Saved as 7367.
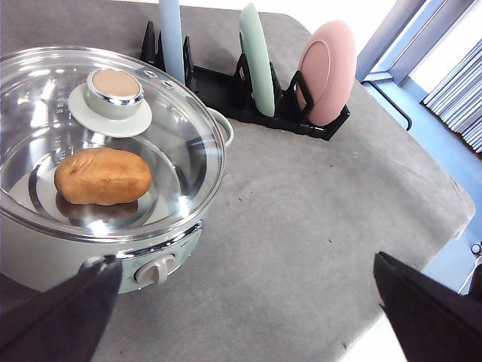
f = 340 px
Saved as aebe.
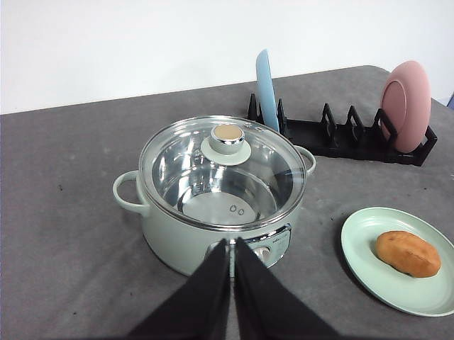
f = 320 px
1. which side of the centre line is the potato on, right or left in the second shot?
right
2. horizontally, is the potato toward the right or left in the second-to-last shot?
left
